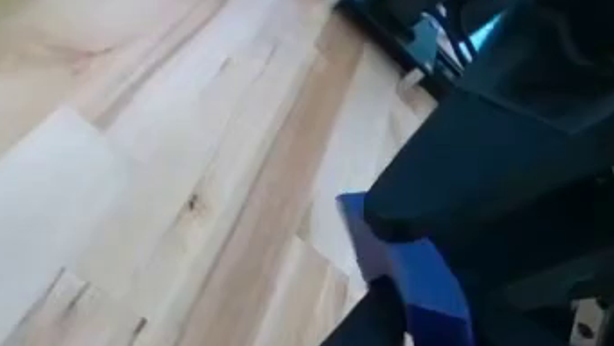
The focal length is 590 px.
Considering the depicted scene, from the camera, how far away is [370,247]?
10.7 cm

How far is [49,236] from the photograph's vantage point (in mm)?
239

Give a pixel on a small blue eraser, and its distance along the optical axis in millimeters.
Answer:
[422,312], 82 millimeters

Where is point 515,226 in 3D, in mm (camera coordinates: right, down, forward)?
(46, 12, 125)

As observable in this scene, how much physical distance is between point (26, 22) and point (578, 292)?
275mm

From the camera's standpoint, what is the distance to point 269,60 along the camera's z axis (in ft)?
1.376

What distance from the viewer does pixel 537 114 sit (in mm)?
106

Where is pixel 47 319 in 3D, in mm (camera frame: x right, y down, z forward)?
(-93, 54, 220)

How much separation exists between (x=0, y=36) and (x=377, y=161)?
0.257 meters

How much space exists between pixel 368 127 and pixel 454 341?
0.389 meters

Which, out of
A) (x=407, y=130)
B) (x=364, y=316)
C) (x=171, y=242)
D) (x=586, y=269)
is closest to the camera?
(x=364, y=316)

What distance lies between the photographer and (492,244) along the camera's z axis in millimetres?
121

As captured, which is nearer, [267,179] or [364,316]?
[364,316]

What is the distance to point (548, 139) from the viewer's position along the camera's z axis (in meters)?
0.101

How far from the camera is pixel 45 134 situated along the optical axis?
26.5 cm

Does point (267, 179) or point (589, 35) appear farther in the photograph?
point (267, 179)

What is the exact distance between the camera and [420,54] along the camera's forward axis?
56.7 centimetres

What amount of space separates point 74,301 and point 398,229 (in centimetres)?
17.2
